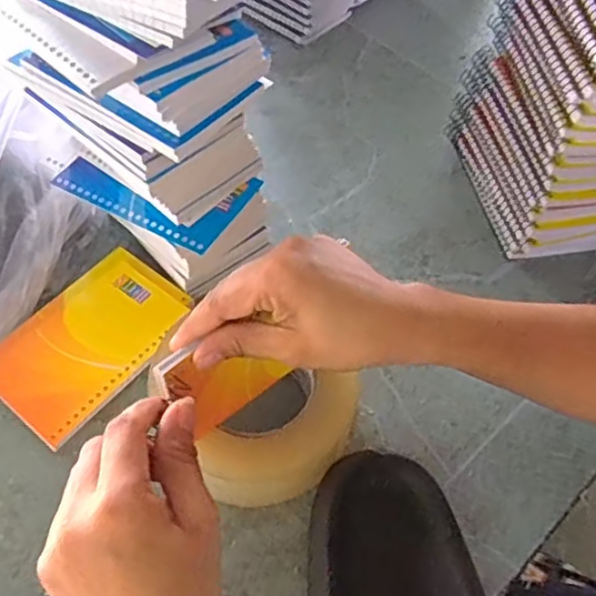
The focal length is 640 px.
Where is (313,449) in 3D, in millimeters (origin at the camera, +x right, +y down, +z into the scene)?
(9, 91, 389)

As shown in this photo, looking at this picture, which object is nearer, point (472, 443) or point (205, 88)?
point (205, 88)

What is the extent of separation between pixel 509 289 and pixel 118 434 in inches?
13.70

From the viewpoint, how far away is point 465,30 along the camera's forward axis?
729 millimetres

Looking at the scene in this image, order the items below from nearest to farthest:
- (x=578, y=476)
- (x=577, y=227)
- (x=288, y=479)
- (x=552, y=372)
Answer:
(x=552, y=372), (x=288, y=479), (x=578, y=476), (x=577, y=227)

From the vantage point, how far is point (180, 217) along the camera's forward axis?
1.407ft

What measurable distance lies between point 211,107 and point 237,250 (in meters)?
0.143

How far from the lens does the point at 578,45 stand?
1.284 feet

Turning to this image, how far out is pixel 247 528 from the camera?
40.9 cm

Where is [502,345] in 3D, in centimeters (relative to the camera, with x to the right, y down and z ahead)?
(10.5, 2.4, 32.9)

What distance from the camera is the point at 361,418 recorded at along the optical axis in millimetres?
450

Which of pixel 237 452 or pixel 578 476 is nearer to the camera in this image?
pixel 237 452

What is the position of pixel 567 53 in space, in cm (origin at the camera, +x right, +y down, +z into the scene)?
(17.2, -15.7, 40.5)

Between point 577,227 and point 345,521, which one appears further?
point 577,227

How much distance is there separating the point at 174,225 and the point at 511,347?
0.228 meters

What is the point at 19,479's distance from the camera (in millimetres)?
415

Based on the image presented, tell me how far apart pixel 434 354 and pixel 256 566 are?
0.181 meters

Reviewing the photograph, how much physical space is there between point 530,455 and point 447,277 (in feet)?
0.500

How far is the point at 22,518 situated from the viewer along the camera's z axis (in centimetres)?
40.2

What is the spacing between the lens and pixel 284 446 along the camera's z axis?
0.384m

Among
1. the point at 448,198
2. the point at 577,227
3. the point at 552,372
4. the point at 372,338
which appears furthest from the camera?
the point at 448,198

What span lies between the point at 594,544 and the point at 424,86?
107.2 cm

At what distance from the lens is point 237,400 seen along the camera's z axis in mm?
396
